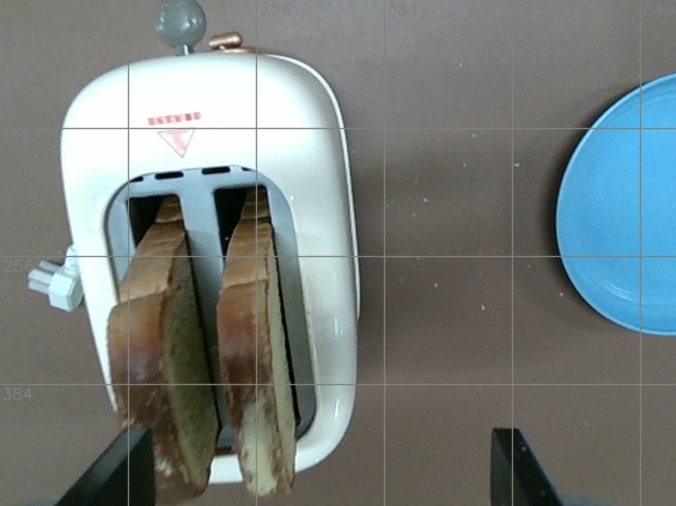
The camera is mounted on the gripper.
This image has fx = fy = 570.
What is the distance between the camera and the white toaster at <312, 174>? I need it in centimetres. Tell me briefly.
I'd say 26.6 centimetres.
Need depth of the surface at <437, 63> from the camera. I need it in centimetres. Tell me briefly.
The depth is 39.9 centimetres.
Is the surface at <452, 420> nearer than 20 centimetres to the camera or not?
No
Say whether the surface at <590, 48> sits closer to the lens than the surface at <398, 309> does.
Yes
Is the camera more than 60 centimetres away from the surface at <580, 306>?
No
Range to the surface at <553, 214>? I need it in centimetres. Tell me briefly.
Somewhere near 43.0 centimetres.
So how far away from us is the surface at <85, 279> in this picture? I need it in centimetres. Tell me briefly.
Depth: 28.1 centimetres.
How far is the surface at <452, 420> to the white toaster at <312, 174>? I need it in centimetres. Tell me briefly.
Roughly 30.0 centimetres.
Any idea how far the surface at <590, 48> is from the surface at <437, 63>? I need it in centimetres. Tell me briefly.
I'd say 11.1 centimetres.
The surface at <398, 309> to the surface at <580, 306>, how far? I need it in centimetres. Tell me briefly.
My estimate is 14.5 centimetres.
